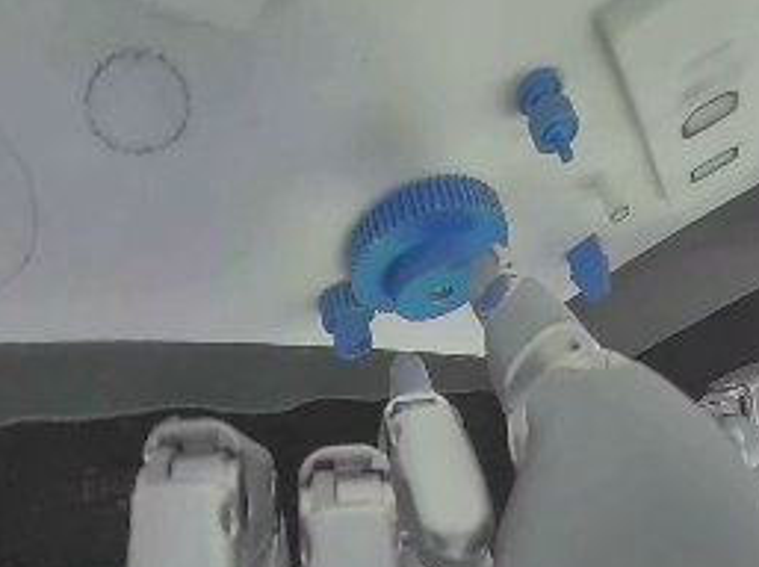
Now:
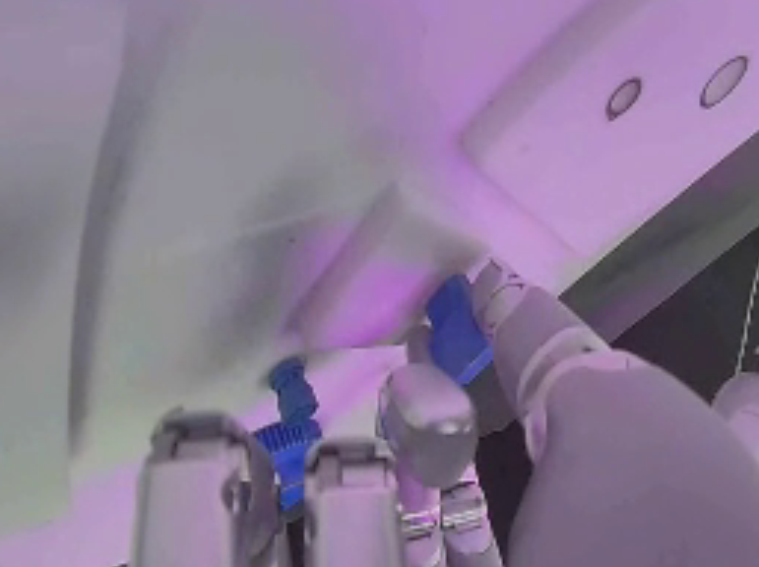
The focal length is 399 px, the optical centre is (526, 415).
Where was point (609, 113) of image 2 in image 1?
out of view
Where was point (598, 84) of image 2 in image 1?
out of view
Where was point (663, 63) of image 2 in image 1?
out of view
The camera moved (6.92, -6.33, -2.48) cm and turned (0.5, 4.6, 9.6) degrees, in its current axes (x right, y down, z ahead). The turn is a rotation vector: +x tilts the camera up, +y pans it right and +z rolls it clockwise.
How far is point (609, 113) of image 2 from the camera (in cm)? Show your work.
In image 1: out of view, so can't triangulate
Estimated depth ~ 10.2 cm
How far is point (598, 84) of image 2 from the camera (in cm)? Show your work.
In image 1: out of view, so can't triangulate
Estimated depth ~ 8.9 cm
